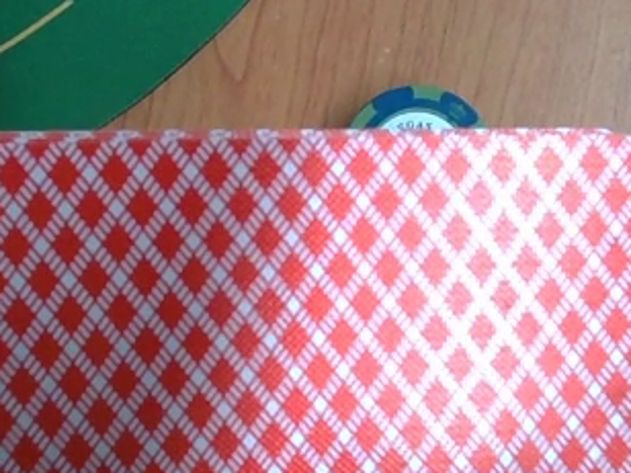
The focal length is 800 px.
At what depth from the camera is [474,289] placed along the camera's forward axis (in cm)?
7.0

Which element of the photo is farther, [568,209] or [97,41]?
[97,41]

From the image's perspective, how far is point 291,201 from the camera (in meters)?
0.067

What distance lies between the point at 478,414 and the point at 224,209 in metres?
0.028

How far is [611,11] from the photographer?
0.769 ft

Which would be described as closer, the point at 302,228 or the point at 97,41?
the point at 302,228

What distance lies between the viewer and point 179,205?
0.066 meters

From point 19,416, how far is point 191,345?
0.015 metres

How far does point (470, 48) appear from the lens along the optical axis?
236 mm

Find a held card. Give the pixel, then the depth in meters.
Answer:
(267, 435), 0.067 meters

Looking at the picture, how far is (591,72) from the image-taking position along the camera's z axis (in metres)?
0.234

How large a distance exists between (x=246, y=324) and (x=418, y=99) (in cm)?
15.8

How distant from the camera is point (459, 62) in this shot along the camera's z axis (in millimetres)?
235

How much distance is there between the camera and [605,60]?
0.234 meters

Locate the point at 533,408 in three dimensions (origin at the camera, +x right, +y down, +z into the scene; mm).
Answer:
(19, 15, 70)

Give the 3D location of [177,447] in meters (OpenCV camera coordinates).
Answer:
(-0.012, 0.018, 0.066)
